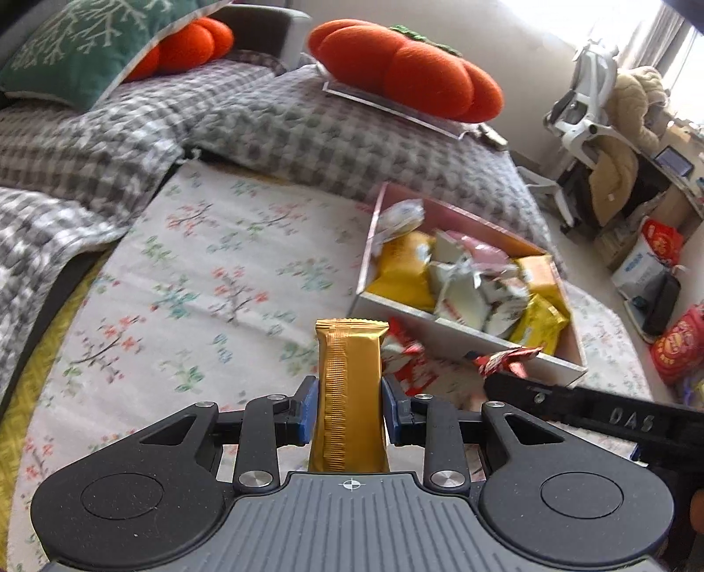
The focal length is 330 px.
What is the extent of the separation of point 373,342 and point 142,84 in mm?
535

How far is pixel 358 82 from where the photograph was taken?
0.424 metres

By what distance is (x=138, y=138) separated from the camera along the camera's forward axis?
0.854 feet

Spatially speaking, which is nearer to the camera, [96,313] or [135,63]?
[96,313]

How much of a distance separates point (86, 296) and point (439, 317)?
296 millimetres

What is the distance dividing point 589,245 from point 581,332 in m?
1.670

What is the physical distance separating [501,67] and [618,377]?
84.42 inches

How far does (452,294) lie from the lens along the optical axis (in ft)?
0.875

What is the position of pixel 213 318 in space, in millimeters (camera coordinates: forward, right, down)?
(242, -110, 11)

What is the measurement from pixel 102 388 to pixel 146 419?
4.1cm

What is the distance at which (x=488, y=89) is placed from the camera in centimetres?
42.4

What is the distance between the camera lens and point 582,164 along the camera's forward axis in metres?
1.409

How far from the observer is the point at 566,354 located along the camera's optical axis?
304 mm

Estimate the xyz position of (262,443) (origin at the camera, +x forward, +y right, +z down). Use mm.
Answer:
(73, -22, 34)

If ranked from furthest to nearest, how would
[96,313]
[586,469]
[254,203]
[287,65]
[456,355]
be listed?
[287,65] > [254,203] > [456,355] > [96,313] > [586,469]

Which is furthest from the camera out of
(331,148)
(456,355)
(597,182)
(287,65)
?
(597,182)

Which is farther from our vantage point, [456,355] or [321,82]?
[321,82]

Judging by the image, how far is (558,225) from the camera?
1.563 m

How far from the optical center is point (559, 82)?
60.68 inches

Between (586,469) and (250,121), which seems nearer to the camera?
(586,469)

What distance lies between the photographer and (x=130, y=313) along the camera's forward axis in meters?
0.217

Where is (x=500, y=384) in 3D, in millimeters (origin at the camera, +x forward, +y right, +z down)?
(172, 86, 46)
